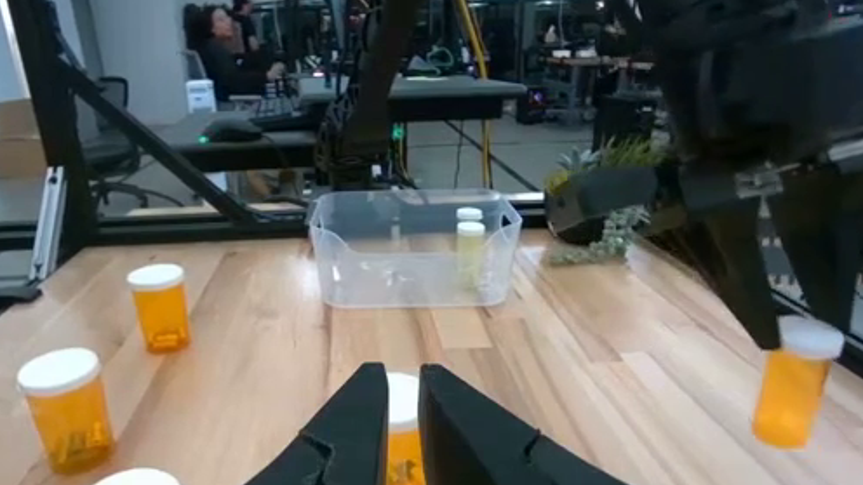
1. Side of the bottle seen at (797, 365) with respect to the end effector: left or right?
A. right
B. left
A. right
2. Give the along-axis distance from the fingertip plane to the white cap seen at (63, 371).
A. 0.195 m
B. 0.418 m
A. 0.195 m
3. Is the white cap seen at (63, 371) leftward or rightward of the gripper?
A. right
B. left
B. left
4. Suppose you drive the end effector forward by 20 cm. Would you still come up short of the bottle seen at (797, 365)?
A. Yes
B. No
B. No
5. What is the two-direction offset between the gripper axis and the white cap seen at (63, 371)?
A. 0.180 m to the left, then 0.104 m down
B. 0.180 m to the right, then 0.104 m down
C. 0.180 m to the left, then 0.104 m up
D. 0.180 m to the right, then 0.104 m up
A. 0.180 m to the left, then 0.104 m down
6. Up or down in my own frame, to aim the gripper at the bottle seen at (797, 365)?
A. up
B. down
B. down
